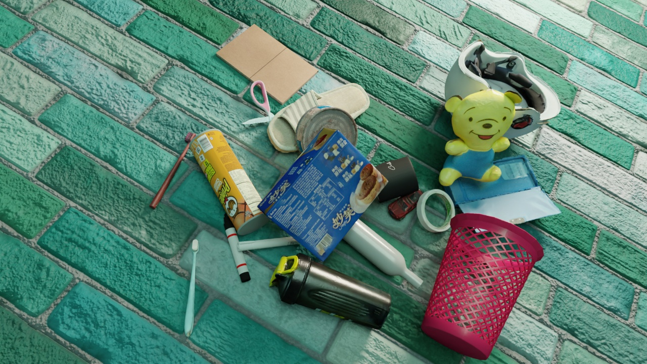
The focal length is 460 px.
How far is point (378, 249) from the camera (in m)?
0.913
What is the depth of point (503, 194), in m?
1.036
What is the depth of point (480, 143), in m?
0.949
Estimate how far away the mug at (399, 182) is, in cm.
100.8
